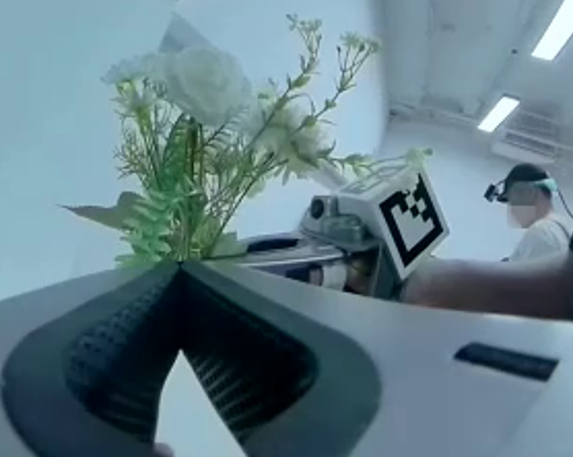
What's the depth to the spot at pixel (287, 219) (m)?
approx. 2.556 m
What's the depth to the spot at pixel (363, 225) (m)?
approx. 0.256 m
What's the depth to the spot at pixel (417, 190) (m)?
approx. 0.255 m
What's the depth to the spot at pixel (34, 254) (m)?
approx. 0.500 m
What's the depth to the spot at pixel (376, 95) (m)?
approx. 3.481 m
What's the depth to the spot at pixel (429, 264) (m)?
approx. 0.283 m
